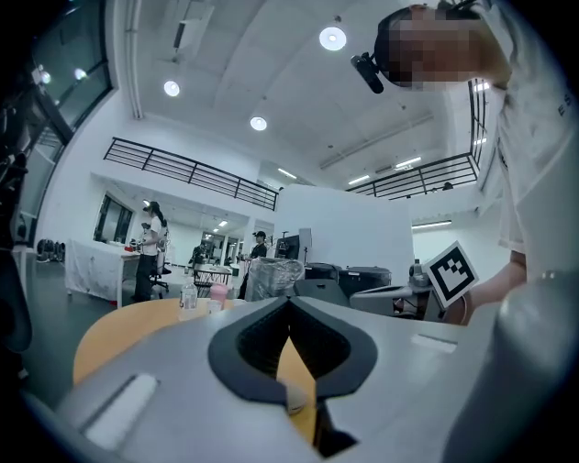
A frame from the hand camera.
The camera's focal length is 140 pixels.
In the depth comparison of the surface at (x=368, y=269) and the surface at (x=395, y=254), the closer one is the surface at (x=368, y=269).
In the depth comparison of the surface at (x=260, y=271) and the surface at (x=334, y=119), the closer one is the surface at (x=260, y=271).
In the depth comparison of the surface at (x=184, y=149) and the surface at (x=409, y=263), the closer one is the surface at (x=409, y=263).
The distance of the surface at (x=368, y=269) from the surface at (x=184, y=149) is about 5.71 metres.
